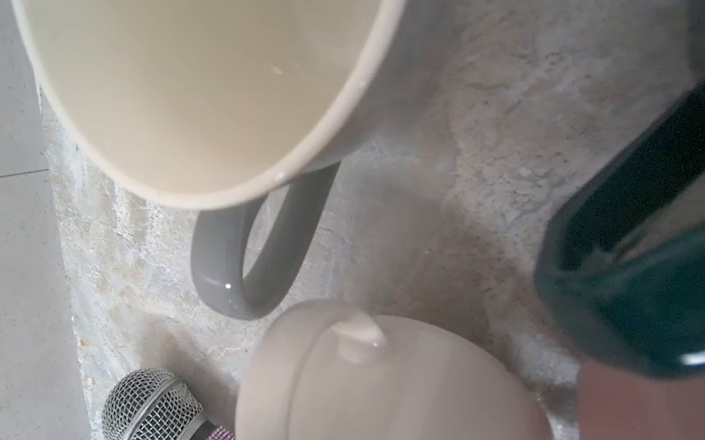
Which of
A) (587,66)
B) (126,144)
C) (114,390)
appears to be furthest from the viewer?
(114,390)

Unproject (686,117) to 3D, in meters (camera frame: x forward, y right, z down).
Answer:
(0.107, 0.068, -0.019)

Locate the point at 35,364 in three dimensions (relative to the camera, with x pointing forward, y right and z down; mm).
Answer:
(289, -256, 109)

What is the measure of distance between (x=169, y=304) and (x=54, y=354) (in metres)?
0.180

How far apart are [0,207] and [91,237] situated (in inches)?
3.78

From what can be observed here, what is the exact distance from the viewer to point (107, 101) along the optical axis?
84 mm

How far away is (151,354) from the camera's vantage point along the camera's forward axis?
0.761 feet

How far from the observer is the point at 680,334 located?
0.194 feet

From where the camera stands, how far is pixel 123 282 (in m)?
0.226

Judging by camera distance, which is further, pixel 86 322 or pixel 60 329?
pixel 60 329

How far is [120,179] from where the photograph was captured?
77mm

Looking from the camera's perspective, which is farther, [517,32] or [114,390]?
[114,390]

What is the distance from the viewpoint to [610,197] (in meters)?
0.101

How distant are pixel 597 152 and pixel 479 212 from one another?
0.036 m

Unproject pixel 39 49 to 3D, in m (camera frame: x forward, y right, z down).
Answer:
(0.077, -0.064, -0.033)

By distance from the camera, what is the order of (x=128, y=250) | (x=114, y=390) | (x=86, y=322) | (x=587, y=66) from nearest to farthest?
(x=587, y=66) < (x=114, y=390) < (x=128, y=250) < (x=86, y=322)

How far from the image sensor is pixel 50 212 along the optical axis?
0.289 m

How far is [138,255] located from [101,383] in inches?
4.31

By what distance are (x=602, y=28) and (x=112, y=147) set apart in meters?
0.136

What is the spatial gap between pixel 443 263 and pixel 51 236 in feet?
0.977

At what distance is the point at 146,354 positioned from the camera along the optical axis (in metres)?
0.234

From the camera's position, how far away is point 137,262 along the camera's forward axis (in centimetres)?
21.9

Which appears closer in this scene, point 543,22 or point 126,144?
point 126,144
